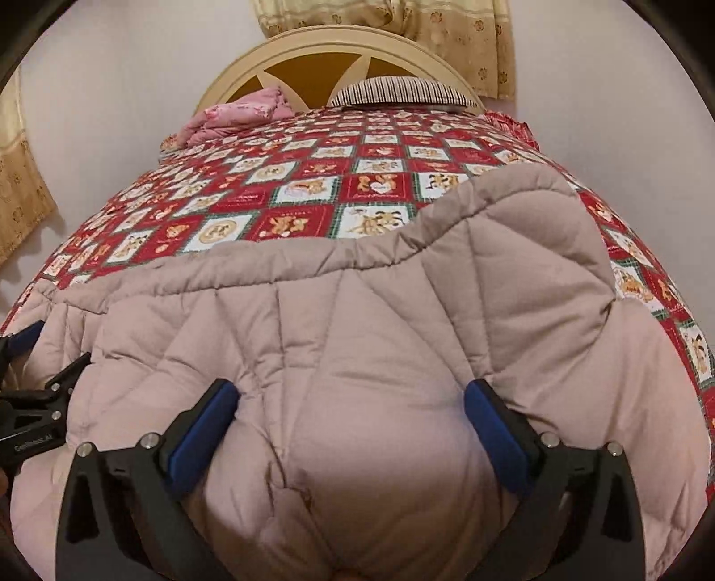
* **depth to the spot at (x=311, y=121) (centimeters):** 87.5
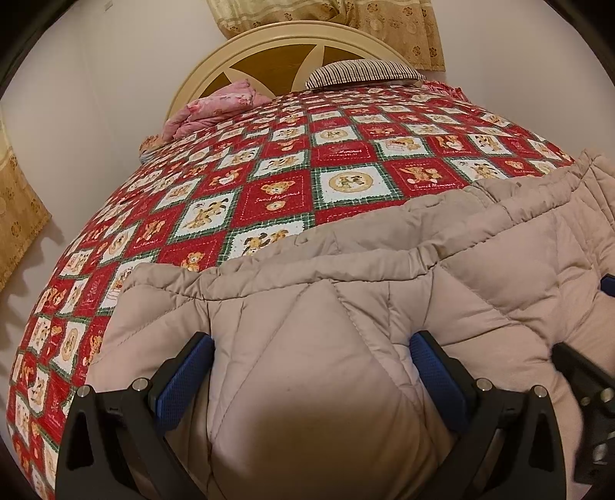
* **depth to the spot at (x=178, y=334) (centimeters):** 10.5
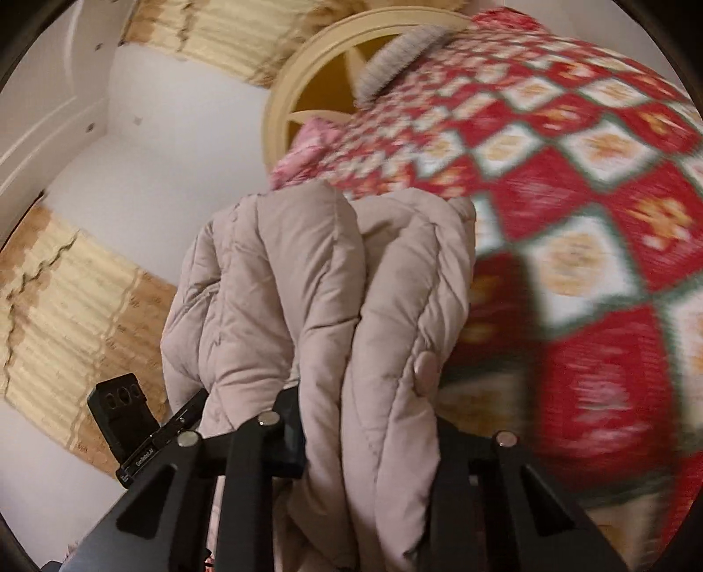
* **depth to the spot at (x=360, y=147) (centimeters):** 72.5
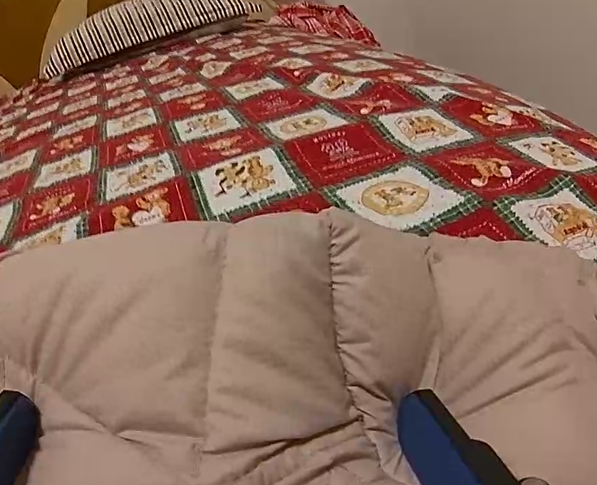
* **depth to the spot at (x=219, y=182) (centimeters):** 40.2
